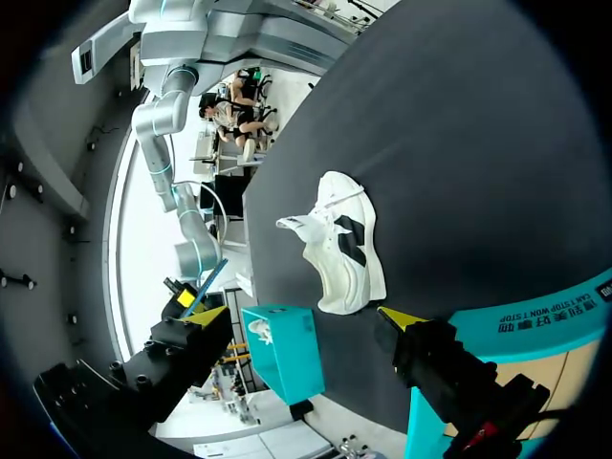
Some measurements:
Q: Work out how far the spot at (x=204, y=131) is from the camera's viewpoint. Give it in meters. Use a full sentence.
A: The image puts the spot at (x=204, y=131) at a depth of 3.43 m.
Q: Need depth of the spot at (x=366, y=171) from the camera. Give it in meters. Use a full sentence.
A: From the lens, the spot at (x=366, y=171) is about 0.38 m away.
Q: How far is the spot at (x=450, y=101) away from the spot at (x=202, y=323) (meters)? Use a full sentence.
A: Measured point to point, the spot at (x=450, y=101) and the spot at (x=202, y=323) are 0.40 m apart.
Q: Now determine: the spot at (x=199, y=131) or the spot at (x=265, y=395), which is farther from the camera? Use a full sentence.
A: Of the pair the spot at (x=199, y=131) and the spot at (x=265, y=395), the one farther out is the spot at (x=199, y=131).
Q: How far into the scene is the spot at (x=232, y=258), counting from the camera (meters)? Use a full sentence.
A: The scene depth at the spot at (x=232, y=258) is 3.21 m.
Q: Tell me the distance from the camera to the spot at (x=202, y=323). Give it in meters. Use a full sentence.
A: In camera coordinates, the spot at (x=202, y=323) has a depth of 0.08 m.
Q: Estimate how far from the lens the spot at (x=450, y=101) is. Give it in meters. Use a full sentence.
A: The distance between the lens and the spot at (x=450, y=101) is 0.20 m.
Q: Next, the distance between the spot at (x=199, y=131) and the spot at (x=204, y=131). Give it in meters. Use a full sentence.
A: Measured in 3D, the distance from the spot at (x=199, y=131) to the spot at (x=204, y=131) is 0.12 m.
